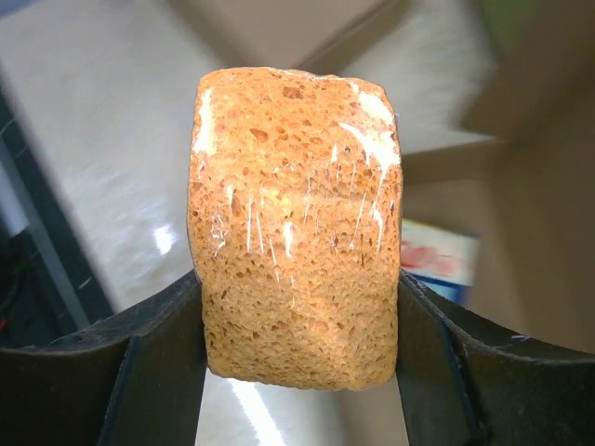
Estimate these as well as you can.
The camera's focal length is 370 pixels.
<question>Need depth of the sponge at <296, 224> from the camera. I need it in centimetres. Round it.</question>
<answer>10 centimetres.</answer>
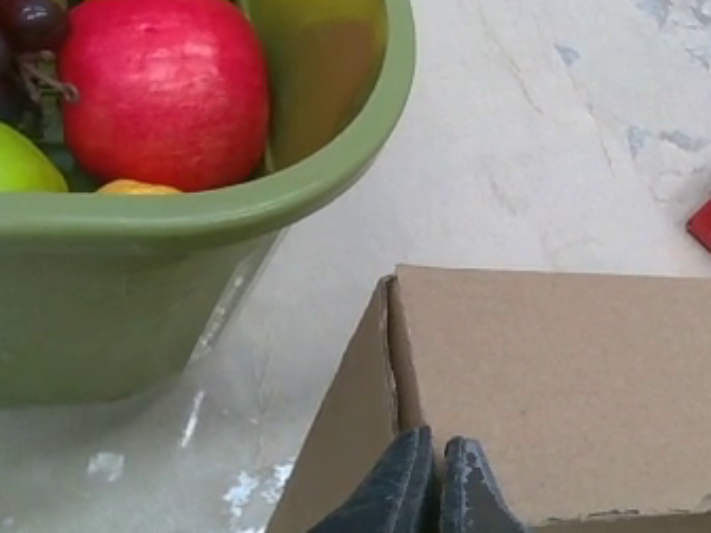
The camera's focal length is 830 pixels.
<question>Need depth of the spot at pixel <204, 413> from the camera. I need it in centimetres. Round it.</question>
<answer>33 centimetres.</answer>
